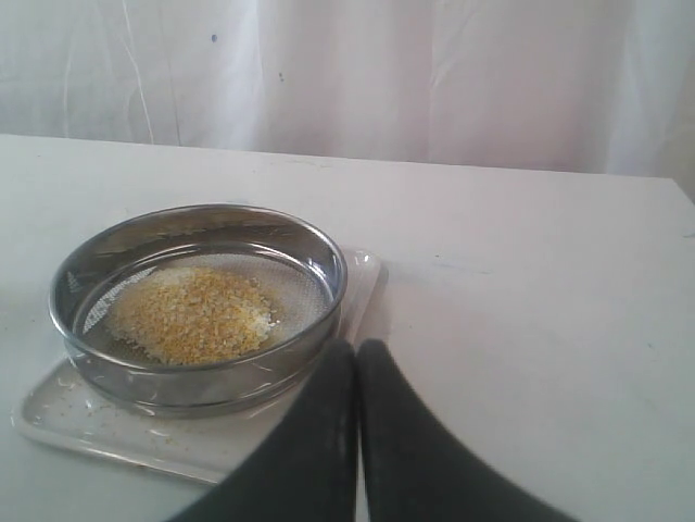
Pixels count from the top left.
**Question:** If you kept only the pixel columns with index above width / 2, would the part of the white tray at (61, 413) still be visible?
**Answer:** No

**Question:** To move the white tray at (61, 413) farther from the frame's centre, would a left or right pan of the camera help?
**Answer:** Right

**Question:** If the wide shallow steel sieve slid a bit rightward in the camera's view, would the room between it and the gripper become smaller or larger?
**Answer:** Smaller

